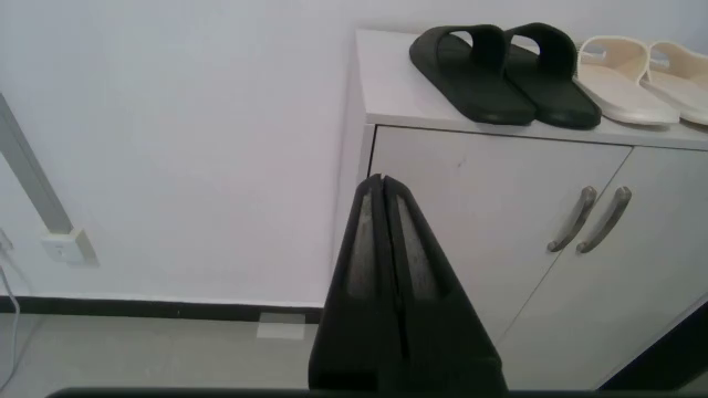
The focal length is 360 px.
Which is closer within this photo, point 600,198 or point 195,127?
point 600,198

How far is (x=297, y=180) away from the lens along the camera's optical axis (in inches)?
24.78

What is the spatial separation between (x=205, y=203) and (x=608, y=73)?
0.62 m

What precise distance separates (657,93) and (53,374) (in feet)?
3.61

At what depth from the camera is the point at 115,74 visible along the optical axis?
1.692ft

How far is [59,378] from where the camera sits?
739 millimetres

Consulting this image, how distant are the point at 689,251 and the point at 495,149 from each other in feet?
1.04

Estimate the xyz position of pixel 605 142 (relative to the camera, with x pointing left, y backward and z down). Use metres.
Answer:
(-0.225, -0.319, -0.053)

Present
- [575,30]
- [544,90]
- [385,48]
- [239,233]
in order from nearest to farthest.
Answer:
[544,90] → [385,48] → [575,30] → [239,233]

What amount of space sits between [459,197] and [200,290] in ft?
2.17

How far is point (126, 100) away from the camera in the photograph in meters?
0.54

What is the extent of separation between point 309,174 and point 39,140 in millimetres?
426

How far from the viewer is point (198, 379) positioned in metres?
0.77

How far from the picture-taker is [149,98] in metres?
0.54

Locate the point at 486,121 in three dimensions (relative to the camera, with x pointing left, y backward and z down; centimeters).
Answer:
(-10.7, -28.9, -6.5)

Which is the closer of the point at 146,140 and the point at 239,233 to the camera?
the point at 146,140

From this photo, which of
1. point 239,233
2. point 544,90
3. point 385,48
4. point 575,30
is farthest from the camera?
point 239,233

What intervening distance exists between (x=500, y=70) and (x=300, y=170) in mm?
363

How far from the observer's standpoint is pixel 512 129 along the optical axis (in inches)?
11.94

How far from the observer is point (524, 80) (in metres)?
0.34

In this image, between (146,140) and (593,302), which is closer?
(593,302)

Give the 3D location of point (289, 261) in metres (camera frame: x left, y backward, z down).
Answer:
(0.131, -0.755, 0.123)

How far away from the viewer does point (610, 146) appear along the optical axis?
323 millimetres
